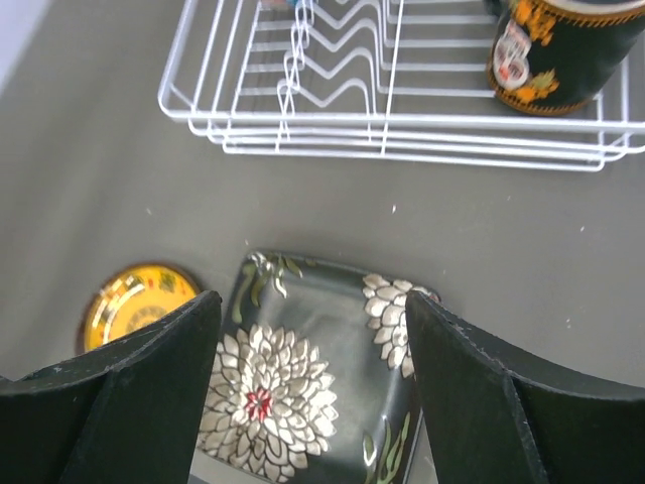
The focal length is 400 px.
With the camera's leftward direction counted as positive, is the sideways correction the gripper needs to line up with the dark mug negative or positive?
Answer:
Negative.
Was the camera aimed too far right to have the dark mug centred?
Answer:
No.
